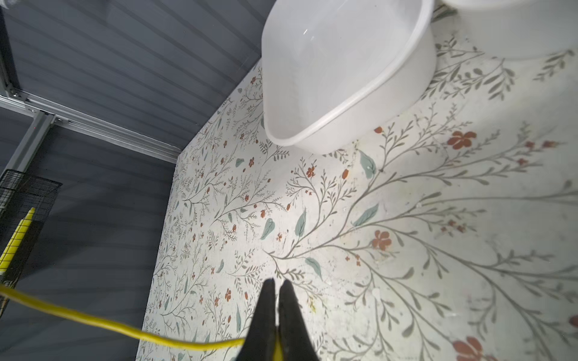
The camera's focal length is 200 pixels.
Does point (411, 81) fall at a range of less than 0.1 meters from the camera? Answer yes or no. no
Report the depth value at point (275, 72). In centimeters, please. I'd say 27.9 centimeters.
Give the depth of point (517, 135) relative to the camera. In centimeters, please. The camera is 12.5 centimeters from point (517, 135).
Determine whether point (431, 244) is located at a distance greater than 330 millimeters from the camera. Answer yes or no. no
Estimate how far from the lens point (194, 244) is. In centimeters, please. Depth: 44.7 centimeters.
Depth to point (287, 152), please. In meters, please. That's 0.292 meters.
